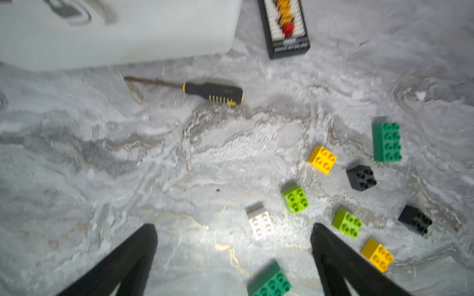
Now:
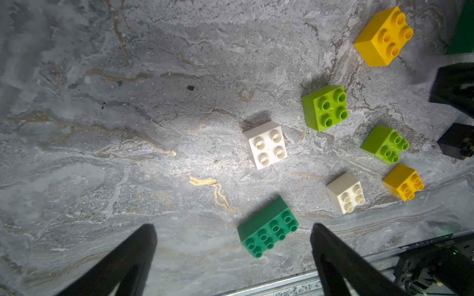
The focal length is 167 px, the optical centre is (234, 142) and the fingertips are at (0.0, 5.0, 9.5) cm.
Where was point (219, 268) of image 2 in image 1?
out of view
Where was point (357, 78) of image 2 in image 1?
[314, 179]
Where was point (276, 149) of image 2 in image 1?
[266, 226]
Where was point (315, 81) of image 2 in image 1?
[287, 182]
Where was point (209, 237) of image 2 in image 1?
[227, 293]
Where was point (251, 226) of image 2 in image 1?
[256, 285]
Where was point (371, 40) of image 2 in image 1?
[313, 162]
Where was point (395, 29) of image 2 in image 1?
[324, 157]
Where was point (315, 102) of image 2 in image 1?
[286, 196]
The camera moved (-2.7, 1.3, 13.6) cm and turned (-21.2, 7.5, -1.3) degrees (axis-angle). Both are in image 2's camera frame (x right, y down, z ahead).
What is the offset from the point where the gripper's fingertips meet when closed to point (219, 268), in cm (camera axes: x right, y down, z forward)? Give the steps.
Match in image 1: out of view, so can't triangulate
Estimated depth: about 21.5 cm
Right of the camera: about -1.8 cm
Down from the camera: about 15.3 cm
From the fingertips = (right, down, depth) - fingertips = (-1.8, 15.3, 21.5) - (0.0, 5.0, 9.5) = (-1.8, 10.3, 12.0) cm
Between the fingers? no
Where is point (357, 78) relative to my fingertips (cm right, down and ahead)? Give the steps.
Match in image 1: (314, 179)
Lens distortion: small
With the camera's turn undone = (314, 179) rotated by (21.2, -7.5, 1.3) degrees = (287, 118)
Disparity in x = 287 - 357 = -70 px
Pixels from centre = 287 - 234 = 53 px
Depth = (focal length * move right - pixels from centre * move ahead) / disparity = (167 * (-2.7) - 53 * 13.6) / (-70) = (-450.9 - 720.8) / (-70) = -1171.7 / (-70) = 16.7 cm
Right of the camera: about 12.3 cm
Down from the camera: about -6.0 cm
From the fingertips = (right, down, depth) - fingertips = (12.3, -6.0, 16.7) - (0.0, 5.0, 9.5) = (12.3, -11.0, 7.2) cm
Between the fingers? no
